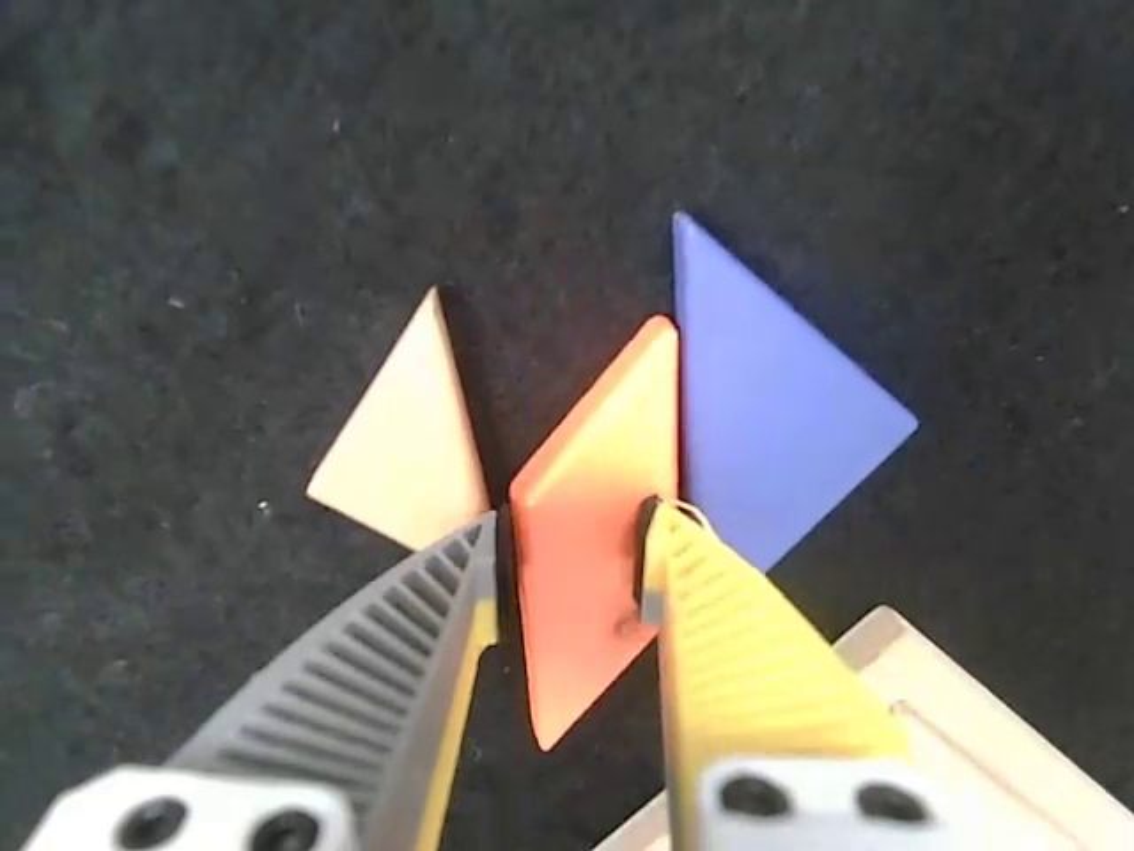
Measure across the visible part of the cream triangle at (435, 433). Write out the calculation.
True size ≈ 2.0 cm
Opposite edges: (365, 389), (481, 462)
Size in pixels = √((481 − 365)² + (462 − 389)²) = 137 px
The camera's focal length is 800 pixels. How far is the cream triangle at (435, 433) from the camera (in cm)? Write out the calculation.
Distance from the camera = focal length × true size / size in pixels = 800 × 2.0 / 137 = 11.7 cm
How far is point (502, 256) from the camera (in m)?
0.111
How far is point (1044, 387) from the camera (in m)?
0.122
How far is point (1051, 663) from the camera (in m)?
0.143
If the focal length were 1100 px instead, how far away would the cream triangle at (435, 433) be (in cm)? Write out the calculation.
Distance from the camera = focal length × true size / size in pixels = 1100 × 2.0 / 137 = 16.1 cm
